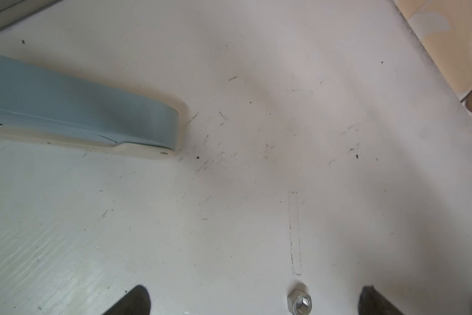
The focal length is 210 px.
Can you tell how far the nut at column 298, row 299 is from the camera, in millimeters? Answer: 233
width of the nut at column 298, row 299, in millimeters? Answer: 29
